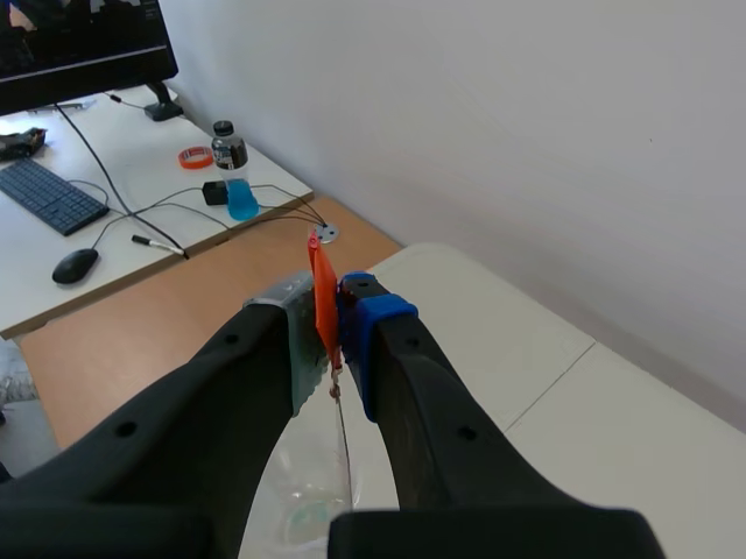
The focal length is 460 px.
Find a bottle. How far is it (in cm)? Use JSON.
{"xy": [234, 175], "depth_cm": 100.3}
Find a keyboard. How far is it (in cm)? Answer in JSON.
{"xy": [53, 196], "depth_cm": 109.7}
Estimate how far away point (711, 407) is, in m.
0.627
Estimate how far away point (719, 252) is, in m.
0.524
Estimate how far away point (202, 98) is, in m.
1.435
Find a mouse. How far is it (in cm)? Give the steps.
Location: (74, 266)
Endpoints: (57, 283), (92, 248)
Size in the image = sqrt((92 - 57)**2 + (283 - 248)**2) = 49 px
Real size ~ 9.8 cm
Depth = focal length * real size / size in the image = 460 * 9.8 / 49 = 92.0 cm
